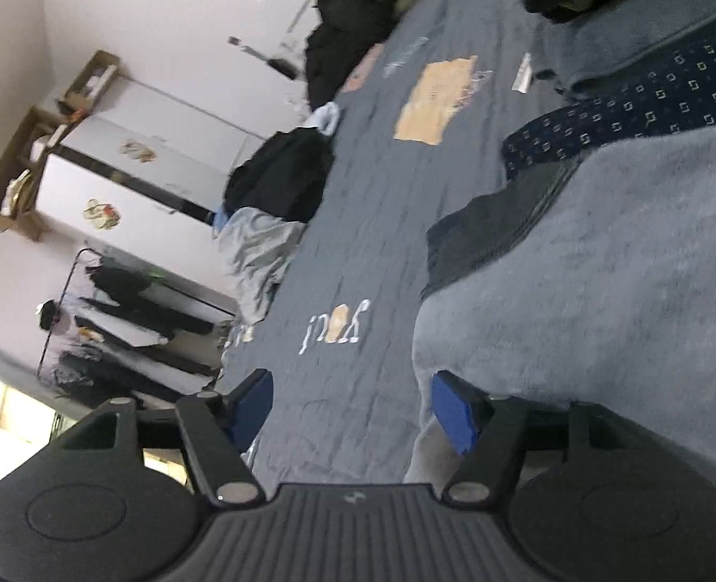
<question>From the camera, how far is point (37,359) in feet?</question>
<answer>6.7 ft.</answer>
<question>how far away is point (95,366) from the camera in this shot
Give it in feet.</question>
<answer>6.7 ft.</answer>
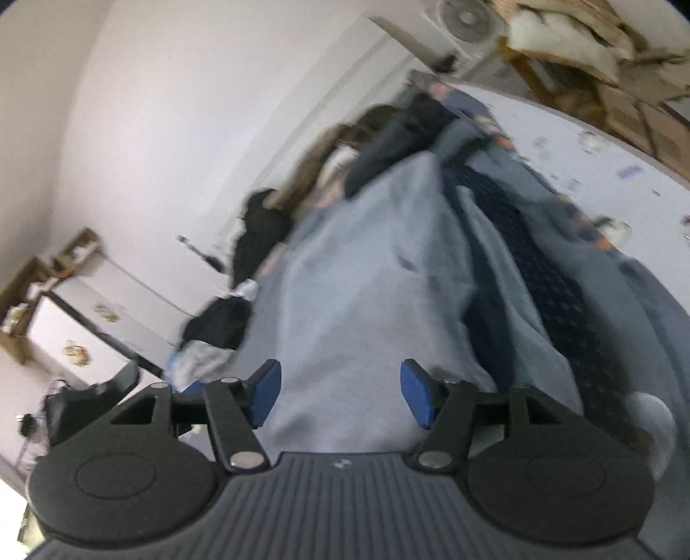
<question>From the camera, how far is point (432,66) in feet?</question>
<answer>4.2 ft.</answer>
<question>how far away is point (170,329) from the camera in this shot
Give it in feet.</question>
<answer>8.5 ft.</answer>
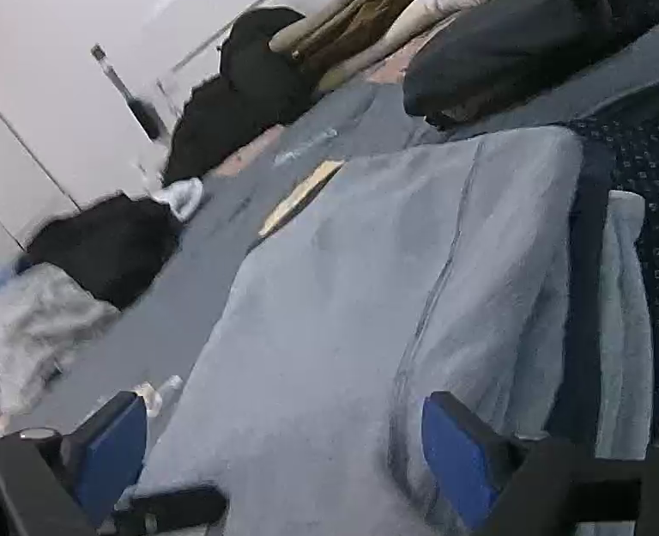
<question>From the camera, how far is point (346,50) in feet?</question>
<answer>4.8 ft.</answer>
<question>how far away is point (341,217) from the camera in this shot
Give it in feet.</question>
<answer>1.0 ft.</answer>
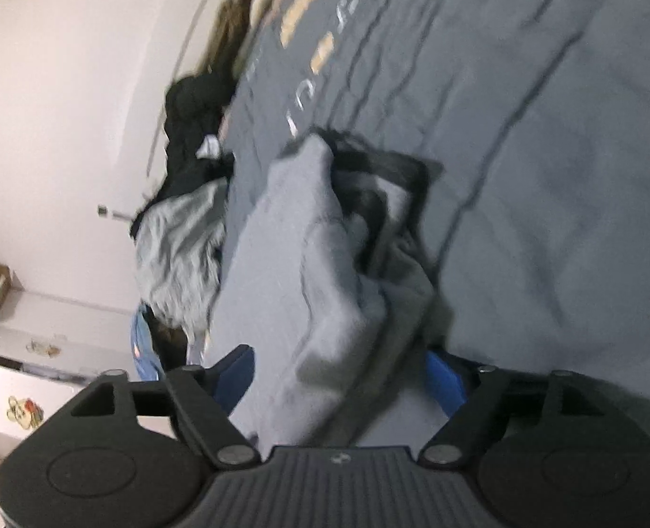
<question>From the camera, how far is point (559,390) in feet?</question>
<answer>0.2 ft.</answer>
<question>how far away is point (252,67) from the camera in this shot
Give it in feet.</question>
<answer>3.2 ft.</answer>
